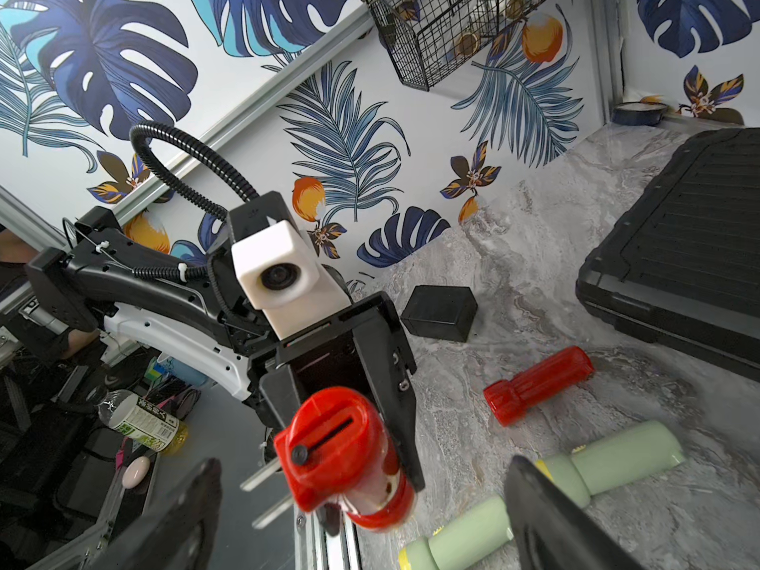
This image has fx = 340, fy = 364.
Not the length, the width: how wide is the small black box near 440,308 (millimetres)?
111 mm
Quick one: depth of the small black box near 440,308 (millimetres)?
530 mm
